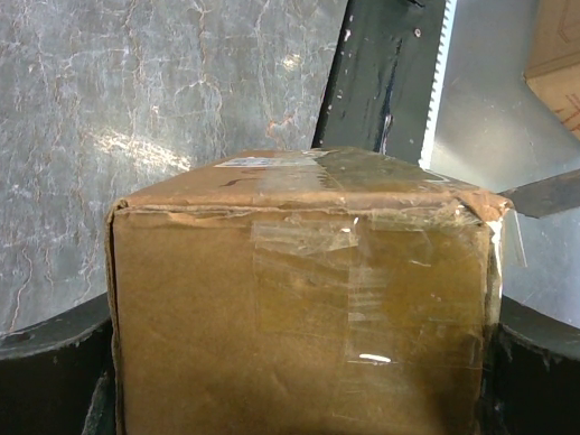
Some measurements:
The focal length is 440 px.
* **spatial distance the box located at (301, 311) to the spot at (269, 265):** 1.0 centimetres
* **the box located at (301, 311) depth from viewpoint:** 7.8 centimetres
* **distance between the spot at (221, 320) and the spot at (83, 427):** 3.0 centimetres
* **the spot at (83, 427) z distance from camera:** 7.8 centimetres
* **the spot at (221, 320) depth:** 7.9 centimetres
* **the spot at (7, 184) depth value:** 25.1 centimetres
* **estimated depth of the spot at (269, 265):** 7.7 centimetres
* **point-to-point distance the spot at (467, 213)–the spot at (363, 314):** 2.6 centimetres
